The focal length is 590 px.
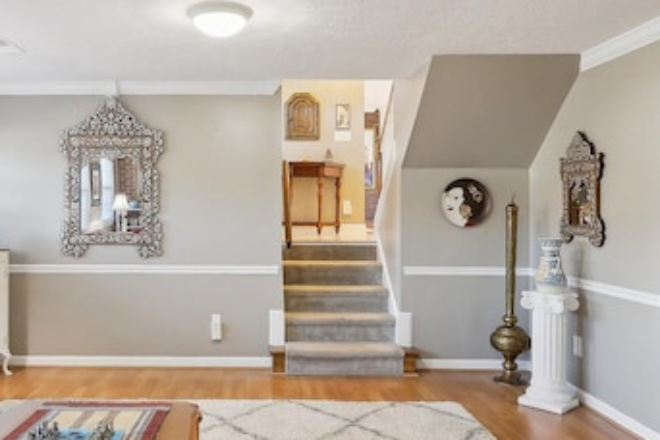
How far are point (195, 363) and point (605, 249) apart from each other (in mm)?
3116

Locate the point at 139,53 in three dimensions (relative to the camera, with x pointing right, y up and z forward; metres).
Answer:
(-1.28, 1.11, 3.76)

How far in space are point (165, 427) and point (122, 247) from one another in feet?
9.48

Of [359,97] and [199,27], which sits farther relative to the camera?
[359,97]

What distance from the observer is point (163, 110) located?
4709 mm

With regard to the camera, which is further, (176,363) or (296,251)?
(296,251)

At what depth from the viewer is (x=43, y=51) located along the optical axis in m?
3.65

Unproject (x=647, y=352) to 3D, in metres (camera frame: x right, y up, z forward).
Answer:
(1.79, -0.75, 3.63)

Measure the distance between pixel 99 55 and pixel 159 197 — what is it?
1335mm

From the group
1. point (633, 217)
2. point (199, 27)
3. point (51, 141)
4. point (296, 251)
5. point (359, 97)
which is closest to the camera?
point (199, 27)

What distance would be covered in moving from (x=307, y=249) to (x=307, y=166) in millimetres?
1572

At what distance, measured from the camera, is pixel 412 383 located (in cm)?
457

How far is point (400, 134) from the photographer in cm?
505

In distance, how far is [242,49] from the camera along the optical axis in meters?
3.73

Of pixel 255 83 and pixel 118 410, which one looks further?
pixel 255 83

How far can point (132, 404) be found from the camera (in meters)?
2.30

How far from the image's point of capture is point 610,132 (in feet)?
12.9

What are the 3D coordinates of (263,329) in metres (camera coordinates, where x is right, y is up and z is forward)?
(-0.58, -0.91, 4.87)

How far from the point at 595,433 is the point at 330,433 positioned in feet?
5.18

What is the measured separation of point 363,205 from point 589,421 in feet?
15.7

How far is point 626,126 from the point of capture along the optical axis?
3.79 meters

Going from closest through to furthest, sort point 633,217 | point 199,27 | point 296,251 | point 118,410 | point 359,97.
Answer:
point 118,410, point 199,27, point 633,217, point 296,251, point 359,97

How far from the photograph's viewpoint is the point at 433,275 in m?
5.00
